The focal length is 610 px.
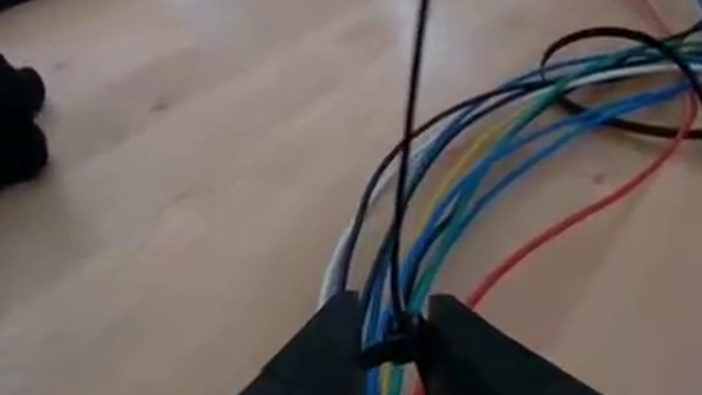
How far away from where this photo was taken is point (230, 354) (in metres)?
0.162

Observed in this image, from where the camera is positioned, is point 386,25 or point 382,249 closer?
point 382,249

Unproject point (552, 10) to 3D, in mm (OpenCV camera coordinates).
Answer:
(103, -96, 318)

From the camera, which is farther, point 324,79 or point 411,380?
point 324,79

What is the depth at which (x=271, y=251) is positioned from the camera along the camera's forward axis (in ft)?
0.627

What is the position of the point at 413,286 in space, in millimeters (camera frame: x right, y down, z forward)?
(18, 26, 177)

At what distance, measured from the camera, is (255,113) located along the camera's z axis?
25.2 cm

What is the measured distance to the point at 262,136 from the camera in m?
0.240

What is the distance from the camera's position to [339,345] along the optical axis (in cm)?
8.3

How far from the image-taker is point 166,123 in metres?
0.249

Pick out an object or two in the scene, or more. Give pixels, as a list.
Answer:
- cables (524, 157)
- ziptie (411, 104)

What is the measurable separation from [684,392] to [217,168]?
0.533 feet

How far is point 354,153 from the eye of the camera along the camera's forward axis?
0.753 ft

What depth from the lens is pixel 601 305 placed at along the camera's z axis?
17.1 centimetres

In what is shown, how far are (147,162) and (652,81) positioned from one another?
20.8 cm

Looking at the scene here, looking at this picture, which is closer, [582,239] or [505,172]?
[582,239]

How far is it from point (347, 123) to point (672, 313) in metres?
0.134
